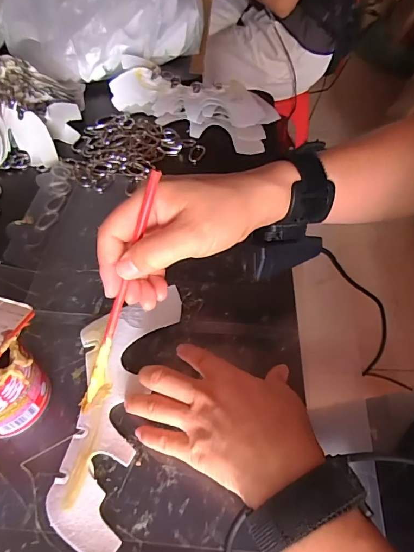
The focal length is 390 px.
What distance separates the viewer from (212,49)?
3.940 feet

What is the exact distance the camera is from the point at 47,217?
454mm

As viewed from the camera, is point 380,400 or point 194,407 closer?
point 194,407

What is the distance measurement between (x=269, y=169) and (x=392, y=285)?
106.7 cm

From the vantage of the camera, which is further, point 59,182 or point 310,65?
point 310,65

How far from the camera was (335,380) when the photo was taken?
3.409 feet

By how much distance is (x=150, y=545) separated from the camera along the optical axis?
0.254 meters

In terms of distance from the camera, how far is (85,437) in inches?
11.63

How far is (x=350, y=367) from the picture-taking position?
104.2cm

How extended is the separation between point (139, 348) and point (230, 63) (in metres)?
1.090

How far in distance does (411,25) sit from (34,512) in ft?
8.796

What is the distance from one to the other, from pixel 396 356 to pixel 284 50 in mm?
921

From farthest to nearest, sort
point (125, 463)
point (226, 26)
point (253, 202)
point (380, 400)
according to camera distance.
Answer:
point (226, 26) > point (380, 400) > point (125, 463) > point (253, 202)

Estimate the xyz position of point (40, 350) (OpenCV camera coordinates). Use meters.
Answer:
(-0.147, 0.067, 0.347)

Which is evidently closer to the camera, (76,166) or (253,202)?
(253,202)

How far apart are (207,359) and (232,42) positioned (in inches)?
44.53

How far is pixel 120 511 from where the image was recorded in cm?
26.8

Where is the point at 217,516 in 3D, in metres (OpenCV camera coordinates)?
(0.008, 0.168, 0.264)

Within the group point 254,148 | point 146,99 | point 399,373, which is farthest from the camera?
point 399,373

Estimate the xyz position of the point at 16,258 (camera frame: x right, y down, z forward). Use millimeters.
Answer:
(-193, -17, 406)

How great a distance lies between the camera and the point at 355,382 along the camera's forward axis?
102.7cm

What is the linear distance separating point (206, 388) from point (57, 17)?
2.263ft

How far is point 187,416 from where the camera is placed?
0.260 meters
